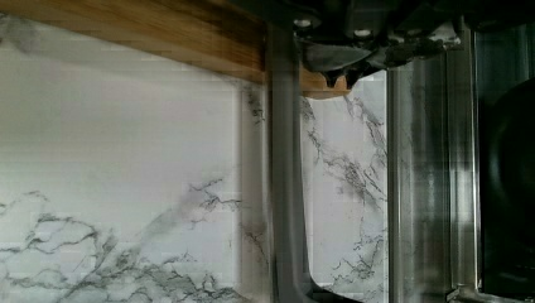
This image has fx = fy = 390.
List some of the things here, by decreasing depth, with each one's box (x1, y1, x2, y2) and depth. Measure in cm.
stainless steel stove: [389, 24, 535, 302], 31.0 cm
wooden board: [0, 0, 347, 98], 18.2 cm

